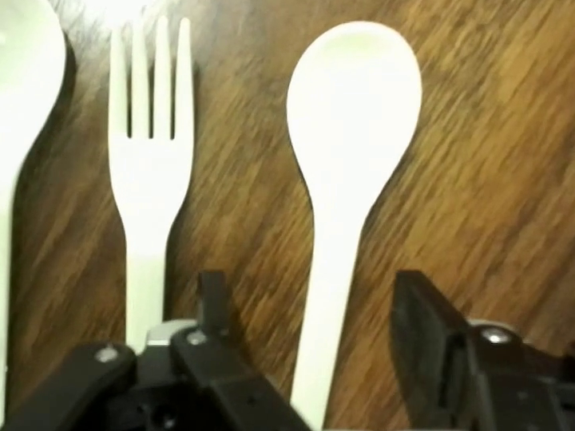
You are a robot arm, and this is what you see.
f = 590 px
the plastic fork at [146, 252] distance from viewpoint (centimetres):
16
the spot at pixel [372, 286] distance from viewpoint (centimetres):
19
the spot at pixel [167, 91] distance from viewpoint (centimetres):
17
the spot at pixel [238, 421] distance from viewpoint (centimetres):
9
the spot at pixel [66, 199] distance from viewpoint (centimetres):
17
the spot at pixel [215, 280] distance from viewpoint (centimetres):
15
